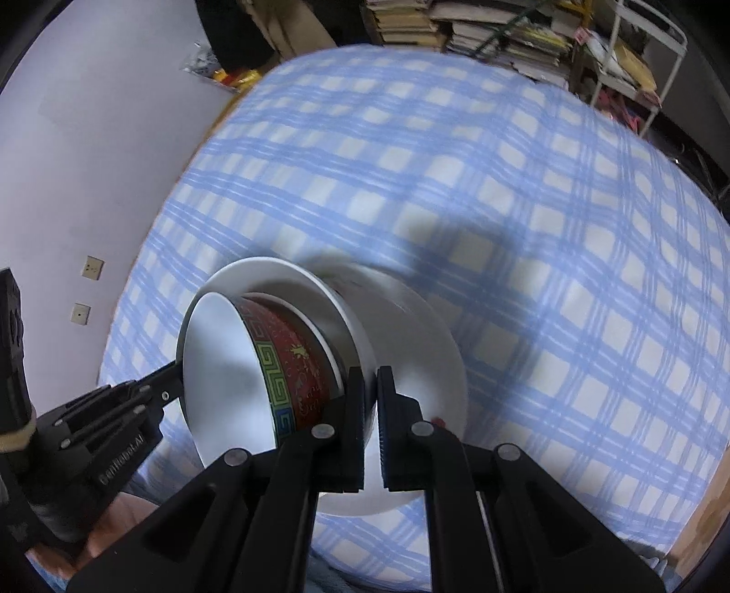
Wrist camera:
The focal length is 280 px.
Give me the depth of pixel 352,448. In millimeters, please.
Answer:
I'd estimate 72 mm.
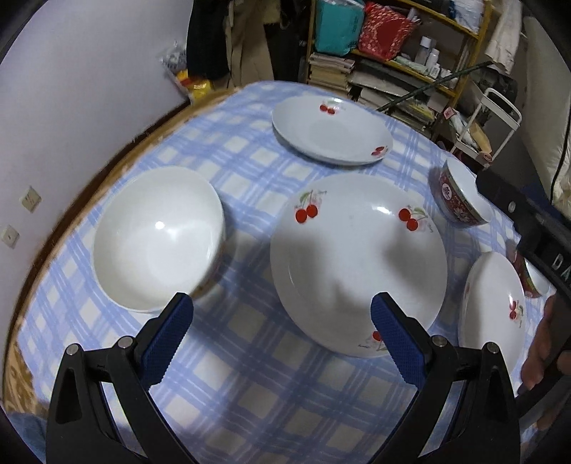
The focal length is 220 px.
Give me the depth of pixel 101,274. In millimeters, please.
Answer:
I'd estimate 144 mm.
